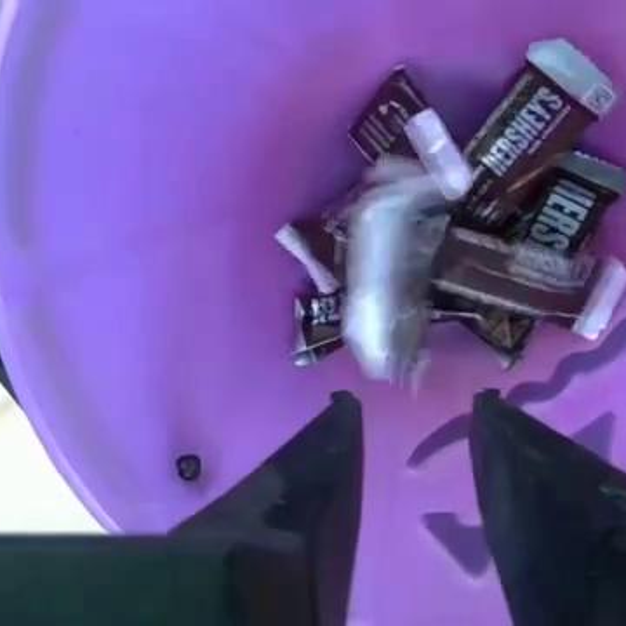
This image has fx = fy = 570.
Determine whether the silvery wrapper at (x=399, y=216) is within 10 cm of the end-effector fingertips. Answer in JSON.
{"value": true}
